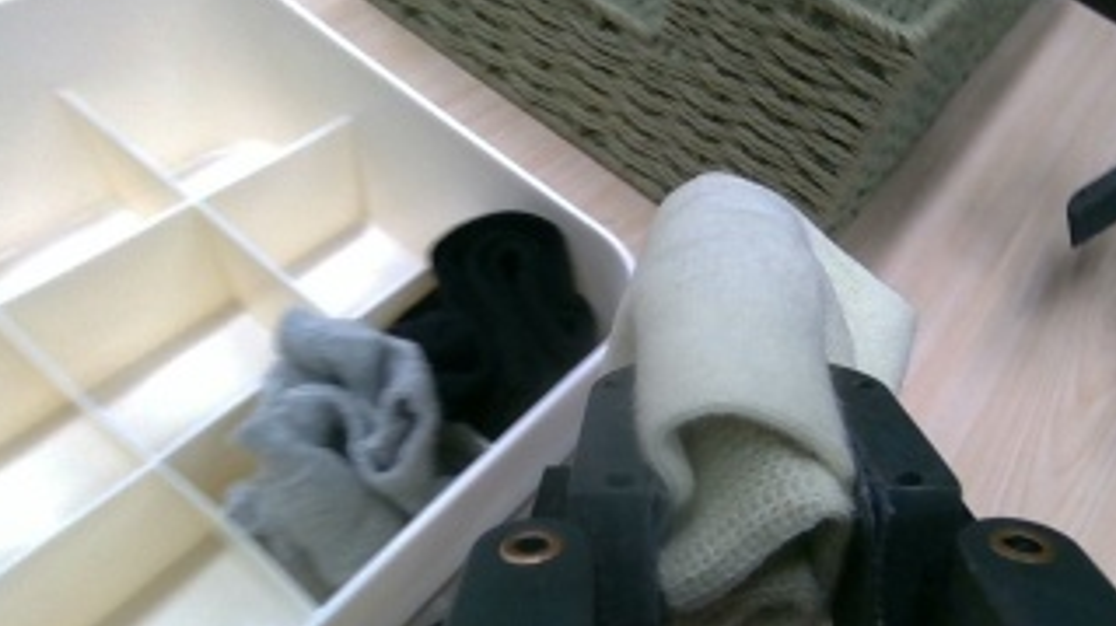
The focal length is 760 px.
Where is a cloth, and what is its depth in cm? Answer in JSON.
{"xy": [337, 431], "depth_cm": 17.7}
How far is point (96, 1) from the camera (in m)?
0.227
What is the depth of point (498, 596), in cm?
6.3
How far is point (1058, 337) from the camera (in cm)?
34.3
